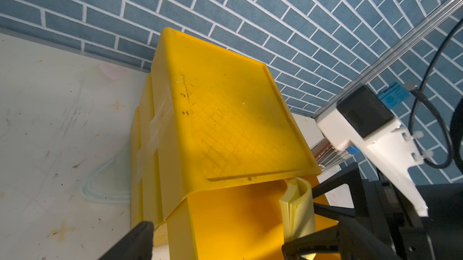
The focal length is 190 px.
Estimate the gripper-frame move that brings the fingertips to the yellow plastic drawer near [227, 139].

It's 0.018 m to the left, 0.025 m down and 0.103 m forward.

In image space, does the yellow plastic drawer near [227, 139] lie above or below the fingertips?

The yellow plastic drawer near [227, 139] appears above the fingertips in the photo.

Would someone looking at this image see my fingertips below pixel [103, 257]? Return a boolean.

False.

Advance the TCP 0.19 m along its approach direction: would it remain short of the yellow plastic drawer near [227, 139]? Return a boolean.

false

